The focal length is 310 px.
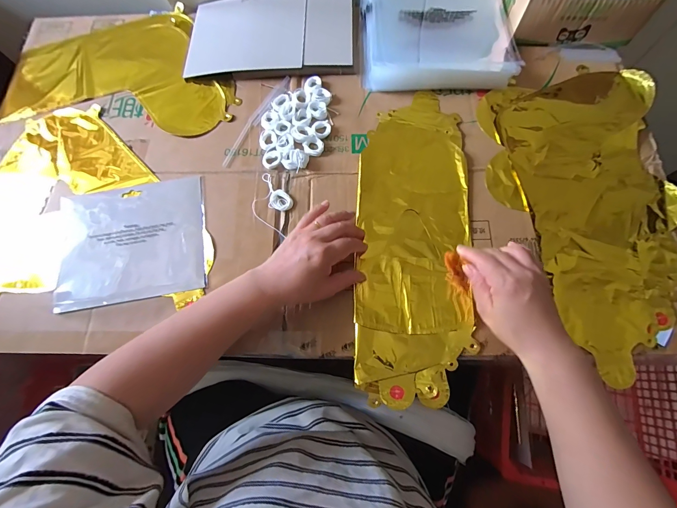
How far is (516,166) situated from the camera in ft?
1.434

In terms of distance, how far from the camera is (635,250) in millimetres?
402

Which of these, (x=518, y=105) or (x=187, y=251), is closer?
(x=187, y=251)

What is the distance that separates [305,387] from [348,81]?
55.2cm

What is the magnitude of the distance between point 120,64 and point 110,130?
13.5 cm

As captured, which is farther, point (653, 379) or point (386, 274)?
point (653, 379)

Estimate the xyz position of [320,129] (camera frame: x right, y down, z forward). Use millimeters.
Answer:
(-27, -185, 466)

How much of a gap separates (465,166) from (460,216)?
73 millimetres

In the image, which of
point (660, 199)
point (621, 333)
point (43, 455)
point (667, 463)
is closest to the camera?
point (43, 455)

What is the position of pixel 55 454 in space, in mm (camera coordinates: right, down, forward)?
(-204, 144, 226)

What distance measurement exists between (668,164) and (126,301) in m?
1.681

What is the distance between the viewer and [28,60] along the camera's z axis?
0.538 m

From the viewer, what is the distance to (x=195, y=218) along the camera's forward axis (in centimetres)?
43.8

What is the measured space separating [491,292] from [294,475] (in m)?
0.273

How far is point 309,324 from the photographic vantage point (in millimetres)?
398

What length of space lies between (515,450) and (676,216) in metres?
0.454

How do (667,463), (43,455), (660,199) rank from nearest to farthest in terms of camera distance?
(43,455), (660,199), (667,463)

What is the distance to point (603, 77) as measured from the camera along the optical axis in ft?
1.619

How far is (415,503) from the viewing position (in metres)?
0.339

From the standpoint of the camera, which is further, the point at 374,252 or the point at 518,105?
the point at 518,105

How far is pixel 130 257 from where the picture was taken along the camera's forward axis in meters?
0.429

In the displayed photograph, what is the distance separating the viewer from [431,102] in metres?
0.479

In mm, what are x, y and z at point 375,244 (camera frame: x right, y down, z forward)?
(49, -13, 416)
